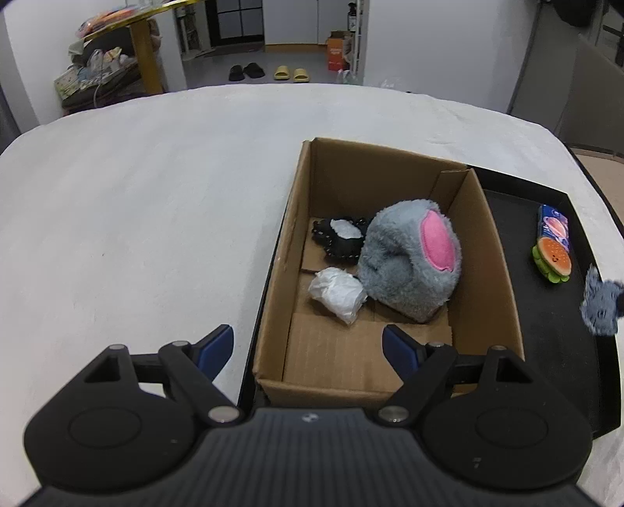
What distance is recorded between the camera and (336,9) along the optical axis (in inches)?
63.94

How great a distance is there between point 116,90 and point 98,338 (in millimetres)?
1182

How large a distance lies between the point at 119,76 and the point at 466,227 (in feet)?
4.398

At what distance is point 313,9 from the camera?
1.637 metres

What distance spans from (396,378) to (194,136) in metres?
0.432

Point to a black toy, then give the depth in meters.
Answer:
(339,242), 0.236 meters

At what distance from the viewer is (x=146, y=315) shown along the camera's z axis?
23.0 cm

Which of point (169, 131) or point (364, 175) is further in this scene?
point (169, 131)

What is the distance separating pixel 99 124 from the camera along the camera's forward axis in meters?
0.493

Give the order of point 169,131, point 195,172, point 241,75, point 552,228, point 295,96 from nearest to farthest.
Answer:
point 552,228
point 195,172
point 169,131
point 295,96
point 241,75

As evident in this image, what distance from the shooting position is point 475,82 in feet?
3.591

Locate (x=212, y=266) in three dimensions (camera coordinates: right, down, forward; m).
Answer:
(-0.089, 0.008, 0.262)

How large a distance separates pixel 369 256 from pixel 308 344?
0.254 ft

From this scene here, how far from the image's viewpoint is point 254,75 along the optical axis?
1.571m

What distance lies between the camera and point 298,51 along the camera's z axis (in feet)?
6.329

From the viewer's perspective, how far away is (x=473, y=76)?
1069mm

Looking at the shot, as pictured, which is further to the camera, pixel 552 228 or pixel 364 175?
pixel 552 228

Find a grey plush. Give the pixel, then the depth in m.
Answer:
(410, 265), 0.184 m

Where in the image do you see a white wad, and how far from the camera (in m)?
(337,295), 0.197 m

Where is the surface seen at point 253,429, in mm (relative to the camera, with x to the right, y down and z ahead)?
(-11, 35, 52)

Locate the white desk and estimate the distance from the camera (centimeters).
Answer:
(156, 195), 32.8 centimeters

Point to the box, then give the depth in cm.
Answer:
[390,176], 22.9 cm
